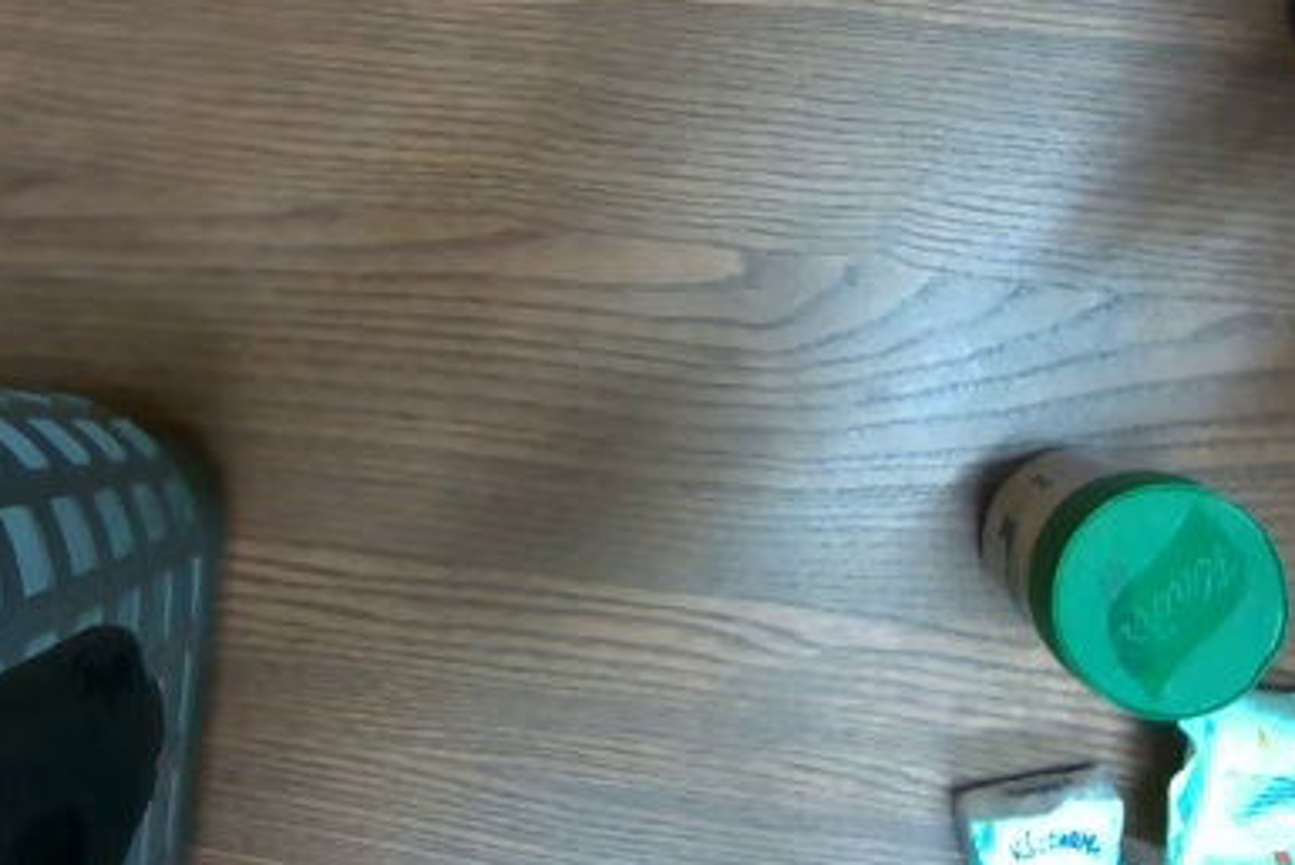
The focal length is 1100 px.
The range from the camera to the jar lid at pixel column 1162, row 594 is 11.7 inches.
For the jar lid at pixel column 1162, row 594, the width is 2.6 inches.
